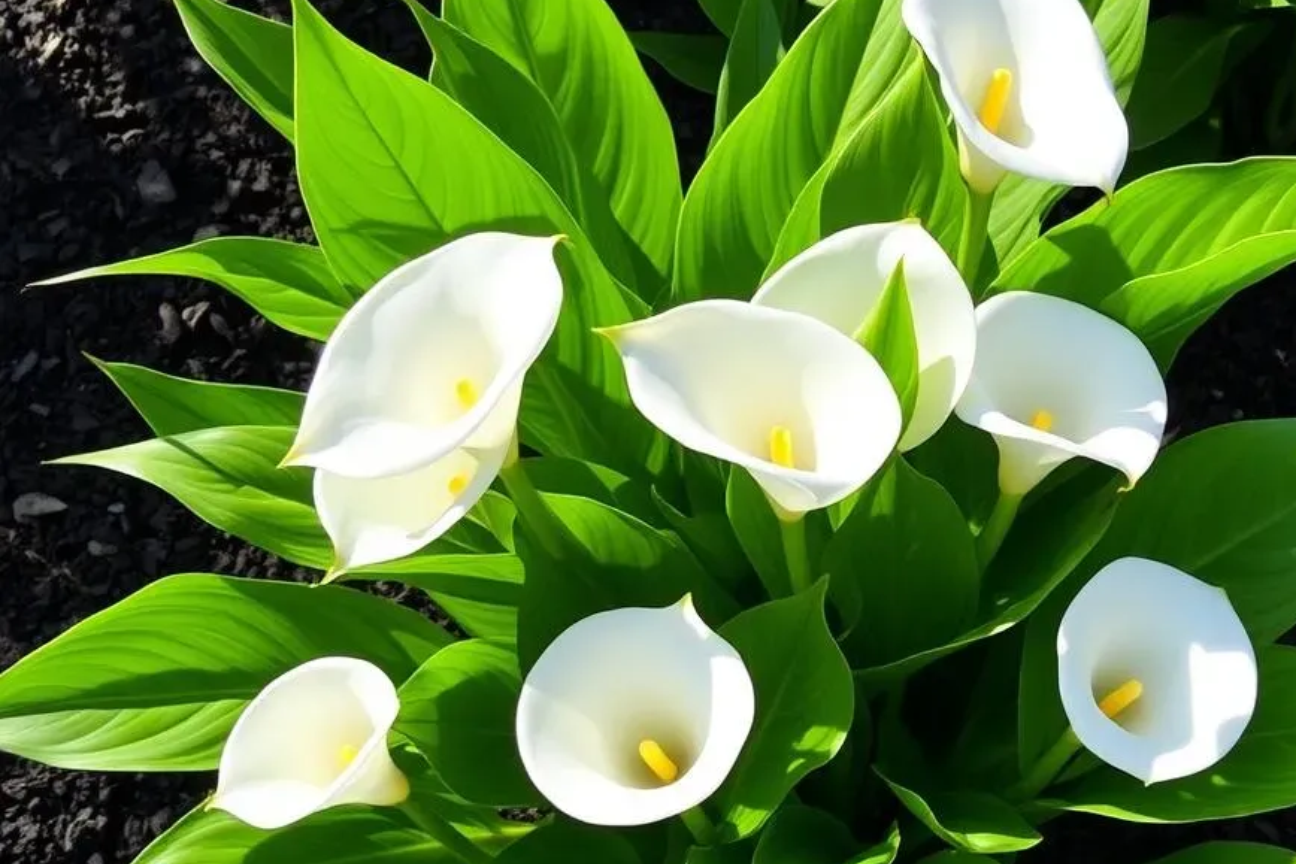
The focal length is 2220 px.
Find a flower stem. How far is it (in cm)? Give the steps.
Location: (974, 236)
Endpoints: (968, 287), (980, 193)
Apparent size = sqrt((980 - 968)**2 + (287 - 193)**2) = 95 px
Real size ~ 4.1 cm
Distance = focal length * real size / apparent size = 2220 * 4.1 / 95 = 95.8 cm
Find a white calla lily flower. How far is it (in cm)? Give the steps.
Location: (765, 397)
Endpoints: (609, 330), (890, 452)
Apparent size = sqrt((890 - 609)**2 + (452 - 330)**2) = 306 px
Real size ~ 11.8 cm
Distance = focal length * real size / apparent size = 2220 * 11.8 / 306 = 85.6 cm
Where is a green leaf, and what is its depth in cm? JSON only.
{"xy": [1211, 235], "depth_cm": 101.6}
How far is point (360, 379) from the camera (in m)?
0.831
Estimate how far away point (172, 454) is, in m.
1.062
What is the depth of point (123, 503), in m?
1.332
